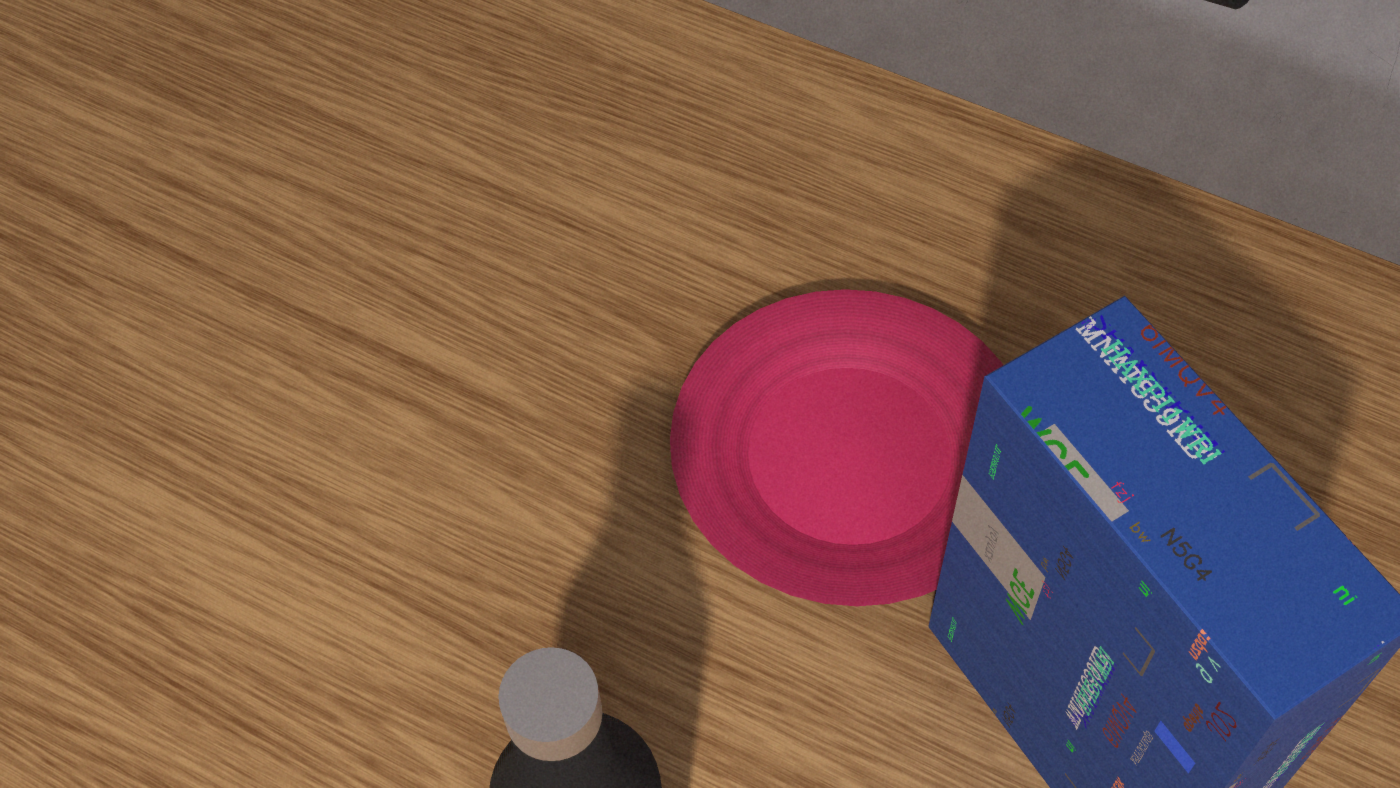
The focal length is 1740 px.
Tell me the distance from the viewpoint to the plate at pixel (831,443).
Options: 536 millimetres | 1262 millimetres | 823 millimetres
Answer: 823 millimetres
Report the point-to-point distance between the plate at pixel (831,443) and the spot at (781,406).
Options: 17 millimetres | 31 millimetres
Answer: 31 millimetres
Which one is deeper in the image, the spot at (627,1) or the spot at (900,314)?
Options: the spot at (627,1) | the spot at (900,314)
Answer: the spot at (627,1)
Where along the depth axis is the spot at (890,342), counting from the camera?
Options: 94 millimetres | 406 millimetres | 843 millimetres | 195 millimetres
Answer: 843 millimetres
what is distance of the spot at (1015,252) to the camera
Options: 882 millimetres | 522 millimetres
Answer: 882 millimetres
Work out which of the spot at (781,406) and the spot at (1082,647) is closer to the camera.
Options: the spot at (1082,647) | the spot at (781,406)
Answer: the spot at (1082,647)
